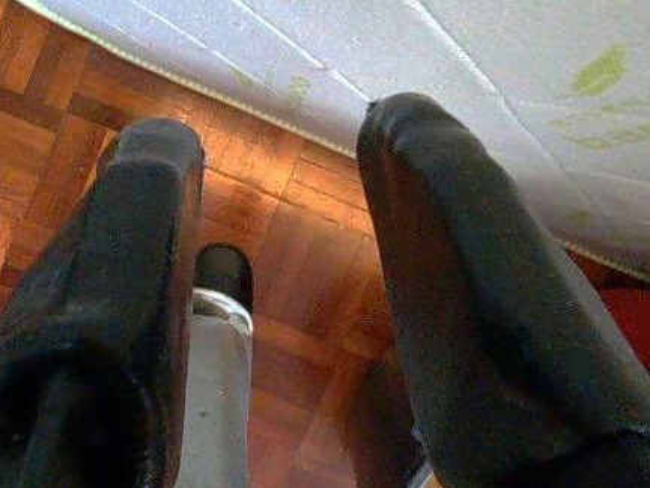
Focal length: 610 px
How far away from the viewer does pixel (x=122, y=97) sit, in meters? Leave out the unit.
0.650
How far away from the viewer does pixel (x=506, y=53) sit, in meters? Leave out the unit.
0.231
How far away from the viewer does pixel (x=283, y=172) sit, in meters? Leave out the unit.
0.681
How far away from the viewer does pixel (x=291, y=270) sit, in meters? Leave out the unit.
0.697
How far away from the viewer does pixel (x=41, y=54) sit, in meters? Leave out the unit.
0.634
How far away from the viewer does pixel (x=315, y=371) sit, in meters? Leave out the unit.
0.716
